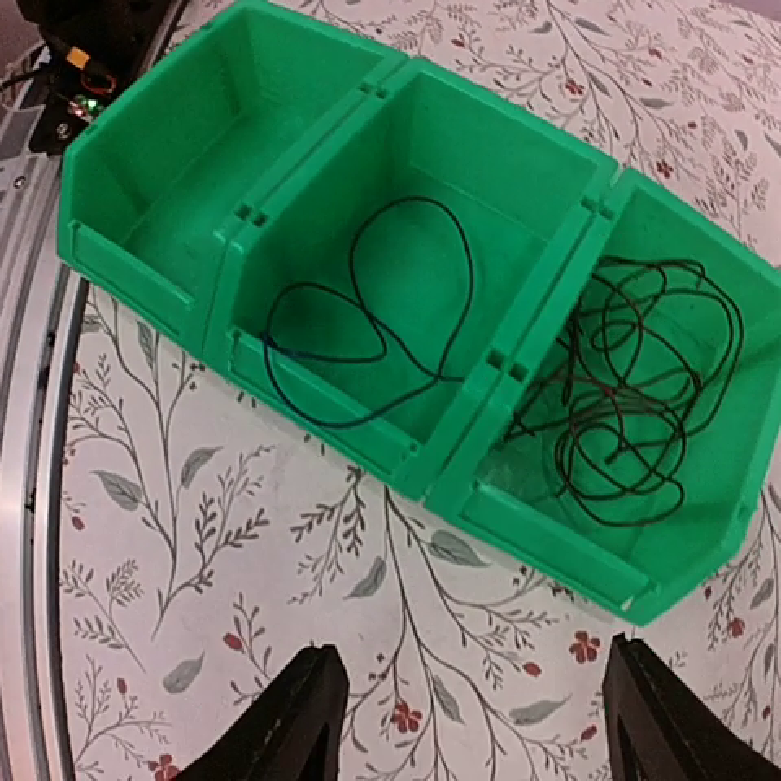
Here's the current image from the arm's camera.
hey, in this photo is the green plastic bin near (492, 492) on the left or right side of the green divided bin near (196, 145)?
right

Does a 100 mm forward stroke of the gripper carry the fingertips past the green divided bin near (196, 145)?
No

